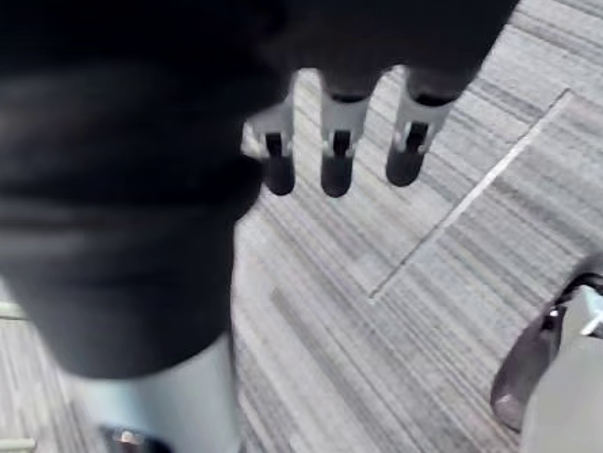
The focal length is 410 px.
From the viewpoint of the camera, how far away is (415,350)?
46.7 cm

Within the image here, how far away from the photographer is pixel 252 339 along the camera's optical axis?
0.619 meters

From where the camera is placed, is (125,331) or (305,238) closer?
(125,331)

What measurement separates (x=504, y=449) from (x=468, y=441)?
36 millimetres

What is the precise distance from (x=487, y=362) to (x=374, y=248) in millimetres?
197

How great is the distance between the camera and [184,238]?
0.169 feet

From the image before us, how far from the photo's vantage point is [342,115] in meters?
0.147

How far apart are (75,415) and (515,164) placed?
0.949 meters

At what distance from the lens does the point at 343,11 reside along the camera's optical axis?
0.217 ft

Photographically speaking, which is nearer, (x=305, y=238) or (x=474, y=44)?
(x=474, y=44)

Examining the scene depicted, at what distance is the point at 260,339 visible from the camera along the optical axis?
0.609m

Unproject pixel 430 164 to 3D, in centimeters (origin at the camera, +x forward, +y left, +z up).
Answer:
(52.9, -16.8, 8.0)

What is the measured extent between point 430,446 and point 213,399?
1.475 ft

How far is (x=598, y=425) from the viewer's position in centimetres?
16.6

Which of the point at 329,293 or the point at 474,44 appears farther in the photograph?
the point at 329,293

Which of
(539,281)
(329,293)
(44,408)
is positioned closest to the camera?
(539,281)

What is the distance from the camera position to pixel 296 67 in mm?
73

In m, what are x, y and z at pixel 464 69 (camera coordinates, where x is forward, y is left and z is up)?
(0.095, -0.038, 0.036)

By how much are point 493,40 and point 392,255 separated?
444 mm

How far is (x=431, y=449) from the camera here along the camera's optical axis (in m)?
0.423

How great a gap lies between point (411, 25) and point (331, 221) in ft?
1.720

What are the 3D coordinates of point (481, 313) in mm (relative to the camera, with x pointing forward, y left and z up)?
(437, -201, -97)

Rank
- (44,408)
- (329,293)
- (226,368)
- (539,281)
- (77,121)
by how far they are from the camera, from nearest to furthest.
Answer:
1. (77,121)
2. (226,368)
3. (539,281)
4. (329,293)
5. (44,408)
